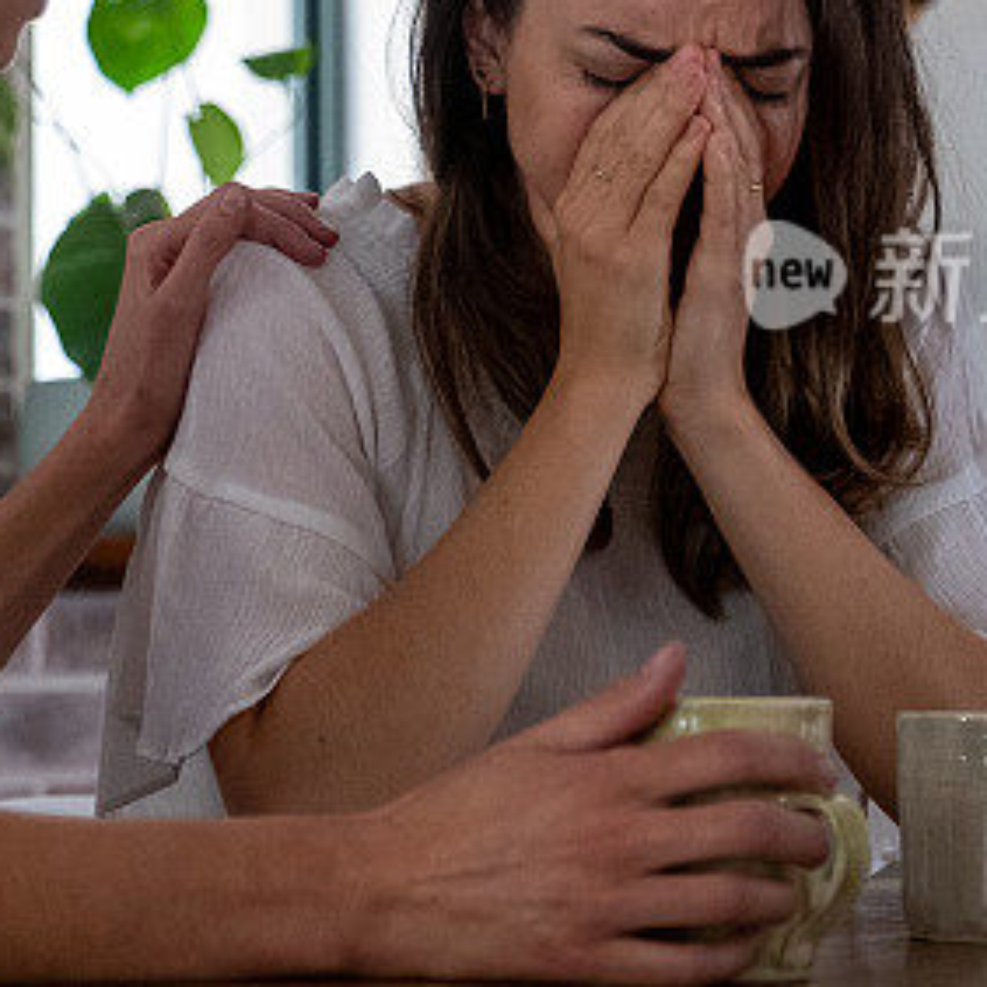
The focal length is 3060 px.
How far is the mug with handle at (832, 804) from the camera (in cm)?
103.1
